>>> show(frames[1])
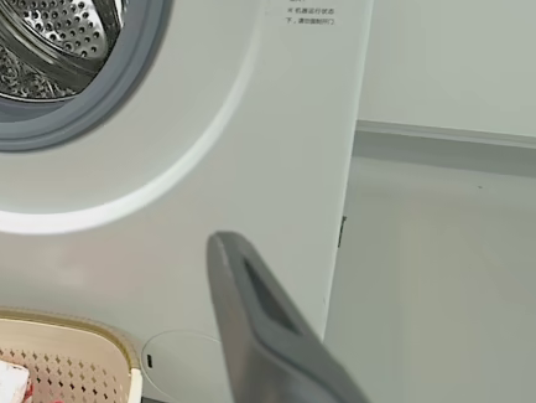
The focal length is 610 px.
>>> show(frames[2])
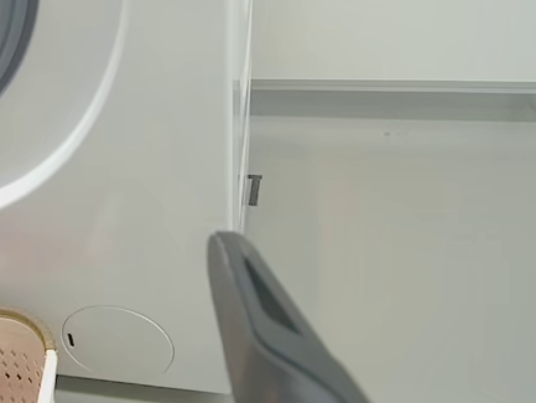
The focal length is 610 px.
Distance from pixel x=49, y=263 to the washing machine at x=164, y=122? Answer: 0.172 meters
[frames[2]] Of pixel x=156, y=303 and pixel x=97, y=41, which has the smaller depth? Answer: Pixel x=97, y=41
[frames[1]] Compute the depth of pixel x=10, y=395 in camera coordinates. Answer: 0.515 meters
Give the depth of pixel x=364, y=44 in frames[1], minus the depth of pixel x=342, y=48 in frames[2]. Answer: -0.625 meters
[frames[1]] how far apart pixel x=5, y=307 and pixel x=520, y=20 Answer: 0.804 meters
